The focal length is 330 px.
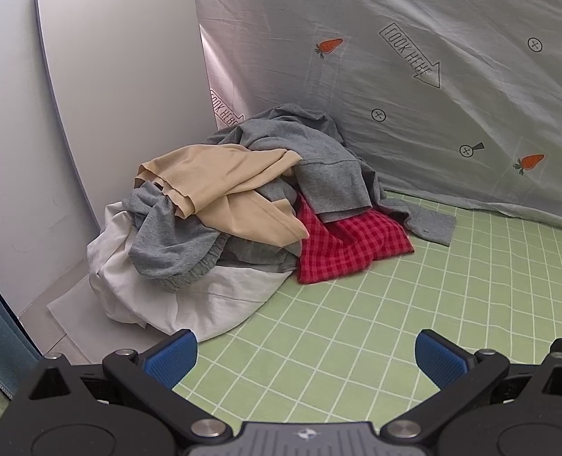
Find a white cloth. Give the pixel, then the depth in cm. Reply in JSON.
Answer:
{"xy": [199, 299], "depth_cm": 40.9}

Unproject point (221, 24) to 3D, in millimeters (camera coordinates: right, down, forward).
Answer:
(-144, -474, 659)

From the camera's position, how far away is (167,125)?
670 mm

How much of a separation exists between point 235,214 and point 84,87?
0.385 m

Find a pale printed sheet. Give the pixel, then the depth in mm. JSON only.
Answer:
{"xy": [462, 64], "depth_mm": 473}

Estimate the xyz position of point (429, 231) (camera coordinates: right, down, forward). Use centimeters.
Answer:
(25.1, 0.3, 52.5)

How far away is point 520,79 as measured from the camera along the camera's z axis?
1.438 feet

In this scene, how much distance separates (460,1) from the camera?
422 millimetres

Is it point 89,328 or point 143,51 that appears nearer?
point 89,328

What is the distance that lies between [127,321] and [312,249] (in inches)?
11.08

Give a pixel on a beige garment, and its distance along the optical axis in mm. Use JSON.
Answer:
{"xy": [226, 179], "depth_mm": 423}

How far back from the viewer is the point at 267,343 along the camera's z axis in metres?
0.371

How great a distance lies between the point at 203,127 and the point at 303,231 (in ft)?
1.501

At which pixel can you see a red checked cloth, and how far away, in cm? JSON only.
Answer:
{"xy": [346, 246], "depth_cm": 49.4}

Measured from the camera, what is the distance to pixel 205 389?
322 millimetres

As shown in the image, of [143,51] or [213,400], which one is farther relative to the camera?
[143,51]

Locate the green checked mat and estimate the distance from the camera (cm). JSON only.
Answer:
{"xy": [395, 330], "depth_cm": 36.6}

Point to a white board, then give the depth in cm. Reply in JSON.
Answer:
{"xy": [119, 77], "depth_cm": 53.9}

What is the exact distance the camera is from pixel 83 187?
0.535 metres

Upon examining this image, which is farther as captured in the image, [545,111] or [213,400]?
[545,111]

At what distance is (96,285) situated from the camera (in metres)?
0.399

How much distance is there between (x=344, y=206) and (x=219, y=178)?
202 millimetres

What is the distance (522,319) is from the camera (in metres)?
0.343
